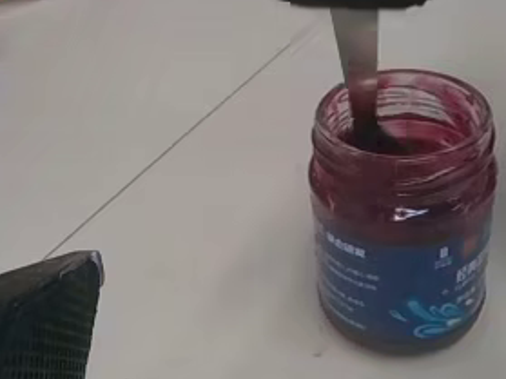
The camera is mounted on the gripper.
Operator: How wide does the jar at [401, 214] measure? [millimetres]
Robot: 51 mm
Operator: What size is the jar at [401, 214] along its longest edge? [millimetres]
Robot: 87 mm
Operator: What is the distance between the camera and the jar at [401, 214]? [millimetres]
Robot: 197 mm
